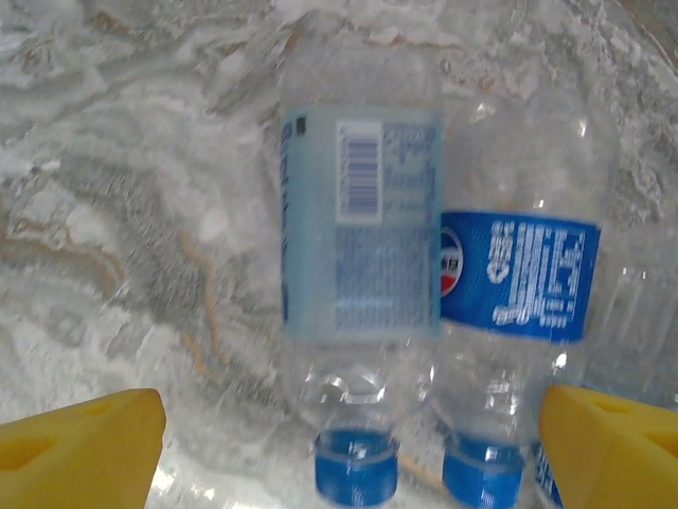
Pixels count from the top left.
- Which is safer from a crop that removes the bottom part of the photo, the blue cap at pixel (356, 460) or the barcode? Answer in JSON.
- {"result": "the barcode"}
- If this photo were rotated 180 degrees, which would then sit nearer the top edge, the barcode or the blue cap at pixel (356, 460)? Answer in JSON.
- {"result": "the blue cap"}
